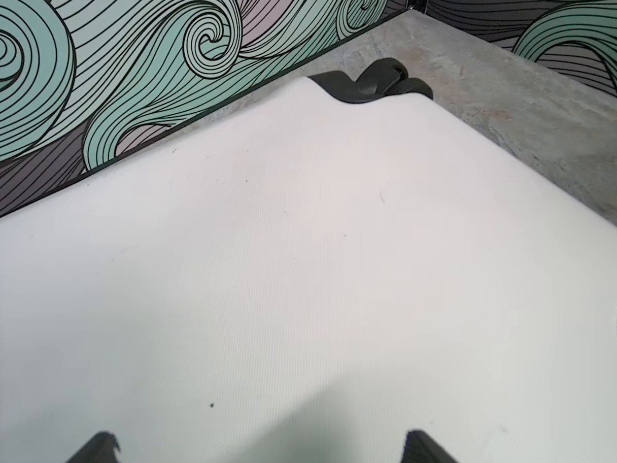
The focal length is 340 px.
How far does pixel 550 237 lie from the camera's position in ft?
0.597

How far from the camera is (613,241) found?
181 mm

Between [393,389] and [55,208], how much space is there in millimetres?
218

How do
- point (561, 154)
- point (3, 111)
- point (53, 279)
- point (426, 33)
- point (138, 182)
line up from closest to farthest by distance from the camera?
1. point (53, 279)
2. point (138, 182)
3. point (3, 111)
4. point (561, 154)
5. point (426, 33)

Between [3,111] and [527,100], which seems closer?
[3,111]

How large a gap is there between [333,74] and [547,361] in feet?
0.723

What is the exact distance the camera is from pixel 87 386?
5.45 inches

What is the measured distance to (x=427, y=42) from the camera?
0.670 m

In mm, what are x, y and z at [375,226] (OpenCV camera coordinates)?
(34, -2, 187)

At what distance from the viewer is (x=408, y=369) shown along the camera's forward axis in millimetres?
145

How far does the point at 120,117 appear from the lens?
503mm

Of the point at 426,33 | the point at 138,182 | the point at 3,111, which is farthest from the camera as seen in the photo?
the point at 426,33

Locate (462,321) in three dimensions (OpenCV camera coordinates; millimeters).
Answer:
(65, 36, 157)

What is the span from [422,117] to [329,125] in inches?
2.38

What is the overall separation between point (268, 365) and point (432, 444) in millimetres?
76

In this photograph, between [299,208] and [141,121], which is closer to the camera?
[299,208]

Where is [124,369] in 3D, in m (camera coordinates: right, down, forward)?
(-0.084, 0.059, 0.143)

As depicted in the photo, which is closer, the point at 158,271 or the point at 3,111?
the point at 158,271

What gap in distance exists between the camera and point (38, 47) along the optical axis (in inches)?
15.28

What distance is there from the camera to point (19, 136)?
0.423 metres

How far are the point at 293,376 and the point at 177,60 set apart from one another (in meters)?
0.522

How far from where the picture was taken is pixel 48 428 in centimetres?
12.8

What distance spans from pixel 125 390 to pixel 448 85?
24.44 inches
